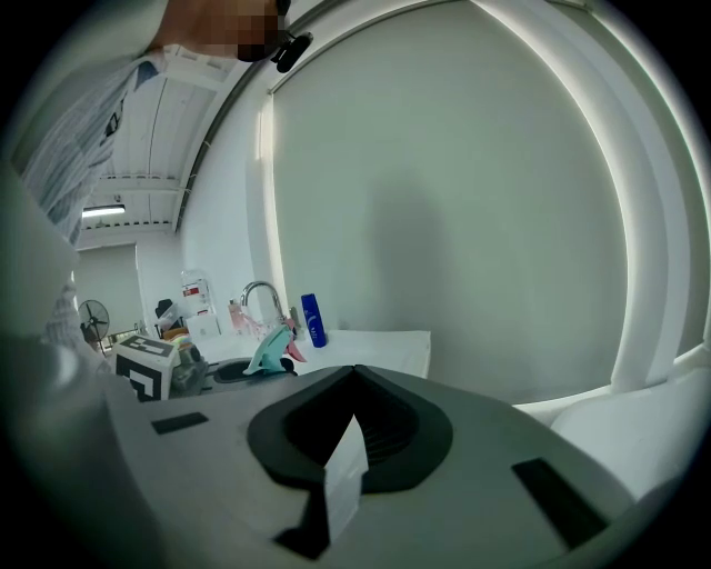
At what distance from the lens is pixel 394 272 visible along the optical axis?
0.583 m

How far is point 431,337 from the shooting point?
54.3cm

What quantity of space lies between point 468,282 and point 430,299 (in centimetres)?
13.3

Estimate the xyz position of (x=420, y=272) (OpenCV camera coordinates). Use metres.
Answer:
(0.217, -0.034, 0.538)

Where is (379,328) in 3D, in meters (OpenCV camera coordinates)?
(0.094, 0.178, 0.643)

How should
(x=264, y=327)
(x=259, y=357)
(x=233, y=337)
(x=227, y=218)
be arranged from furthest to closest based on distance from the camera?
1. (x=227, y=218)
2. (x=233, y=337)
3. (x=264, y=327)
4. (x=259, y=357)

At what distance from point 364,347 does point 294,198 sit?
2.582 ft

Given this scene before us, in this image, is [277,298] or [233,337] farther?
[233,337]

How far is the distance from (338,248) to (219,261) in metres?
1.060

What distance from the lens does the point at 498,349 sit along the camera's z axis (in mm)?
431

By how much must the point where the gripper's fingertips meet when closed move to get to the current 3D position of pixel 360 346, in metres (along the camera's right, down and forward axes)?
(0.022, 0.137, 0.381)

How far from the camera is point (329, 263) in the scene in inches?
28.68

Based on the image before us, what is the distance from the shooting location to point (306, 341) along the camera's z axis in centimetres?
59.8

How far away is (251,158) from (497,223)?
1.257m

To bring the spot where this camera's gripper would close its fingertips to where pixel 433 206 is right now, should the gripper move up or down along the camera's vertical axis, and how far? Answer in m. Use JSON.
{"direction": "up", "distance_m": 0.301}

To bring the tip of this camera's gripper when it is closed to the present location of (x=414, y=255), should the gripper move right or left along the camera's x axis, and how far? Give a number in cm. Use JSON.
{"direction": "right", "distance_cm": 20.6}

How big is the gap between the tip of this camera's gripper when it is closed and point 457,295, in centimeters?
50.4

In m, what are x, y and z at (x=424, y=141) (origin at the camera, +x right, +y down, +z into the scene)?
(0.240, -0.488, 0.453)

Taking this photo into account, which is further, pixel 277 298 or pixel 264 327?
pixel 264 327

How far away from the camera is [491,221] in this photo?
403 mm

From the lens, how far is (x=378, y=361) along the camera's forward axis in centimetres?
40.4

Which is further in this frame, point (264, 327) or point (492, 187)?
point (264, 327)

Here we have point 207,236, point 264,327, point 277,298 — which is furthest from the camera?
point 207,236

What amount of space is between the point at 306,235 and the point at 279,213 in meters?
0.270

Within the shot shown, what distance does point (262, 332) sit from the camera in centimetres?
65.8

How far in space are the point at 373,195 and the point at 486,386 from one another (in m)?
0.812

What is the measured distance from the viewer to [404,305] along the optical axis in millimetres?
580
